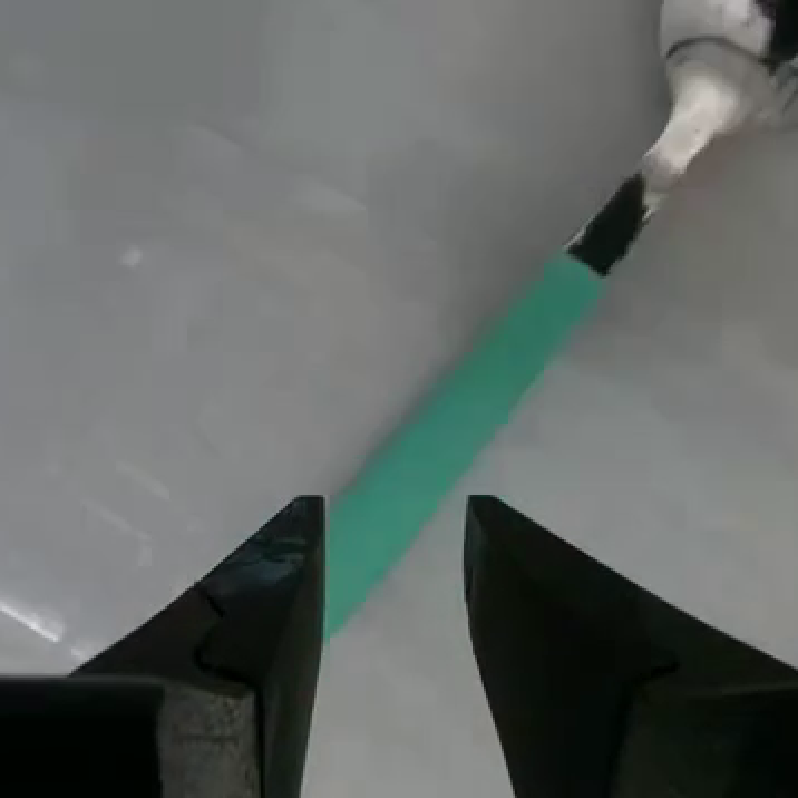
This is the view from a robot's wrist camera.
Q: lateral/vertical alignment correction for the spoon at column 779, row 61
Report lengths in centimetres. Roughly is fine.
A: About 5 cm to the right and 7 cm up.
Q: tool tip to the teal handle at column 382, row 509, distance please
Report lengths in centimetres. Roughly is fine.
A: Close to 5 cm.
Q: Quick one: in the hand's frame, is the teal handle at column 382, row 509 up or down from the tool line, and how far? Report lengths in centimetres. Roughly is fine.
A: In the gripper's frame, the vertical correction needed to align with the teal handle at column 382, row 509 is 2 cm down.
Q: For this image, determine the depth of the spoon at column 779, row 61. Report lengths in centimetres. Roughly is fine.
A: Depth: 10 cm.
